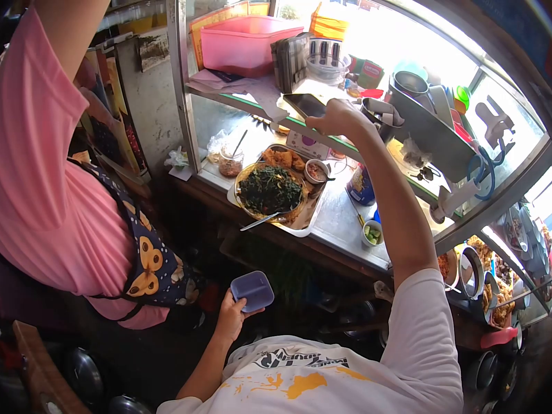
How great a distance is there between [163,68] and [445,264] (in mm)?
1217

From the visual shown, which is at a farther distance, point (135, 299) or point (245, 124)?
point (245, 124)

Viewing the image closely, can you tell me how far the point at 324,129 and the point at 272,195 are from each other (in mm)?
334

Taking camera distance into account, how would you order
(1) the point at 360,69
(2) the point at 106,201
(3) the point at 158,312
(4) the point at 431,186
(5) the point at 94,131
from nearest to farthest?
(2) the point at 106,201 → (4) the point at 431,186 → (3) the point at 158,312 → (1) the point at 360,69 → (5) the point at 94,131

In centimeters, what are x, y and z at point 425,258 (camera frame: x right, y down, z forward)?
(20.2, 7.1, 22.9)

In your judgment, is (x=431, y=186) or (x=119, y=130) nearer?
(x=431, y=186)

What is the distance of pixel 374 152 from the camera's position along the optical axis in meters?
0.26

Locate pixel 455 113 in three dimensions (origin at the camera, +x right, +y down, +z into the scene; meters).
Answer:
(0.515, -0.262, 0.399)

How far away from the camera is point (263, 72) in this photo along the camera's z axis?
429 mm

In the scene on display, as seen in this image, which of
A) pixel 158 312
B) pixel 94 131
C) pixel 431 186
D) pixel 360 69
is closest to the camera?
pixel 431 186

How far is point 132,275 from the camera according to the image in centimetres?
35.3

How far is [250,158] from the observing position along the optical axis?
74.6 centimetres

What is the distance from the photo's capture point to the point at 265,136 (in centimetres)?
85.9

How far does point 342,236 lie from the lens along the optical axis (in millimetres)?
678

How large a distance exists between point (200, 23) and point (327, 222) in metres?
0.70

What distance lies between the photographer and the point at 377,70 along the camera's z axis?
488mm

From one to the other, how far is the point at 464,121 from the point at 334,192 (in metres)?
0.54

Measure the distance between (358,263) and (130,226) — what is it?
655mm

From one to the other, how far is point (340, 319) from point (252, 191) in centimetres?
100.1

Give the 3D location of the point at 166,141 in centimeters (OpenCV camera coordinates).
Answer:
(-43.1, -25.4, 72.7)

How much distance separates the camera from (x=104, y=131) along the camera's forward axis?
0.53m

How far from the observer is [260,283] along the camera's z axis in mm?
462

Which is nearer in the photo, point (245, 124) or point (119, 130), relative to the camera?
point (119, 130)
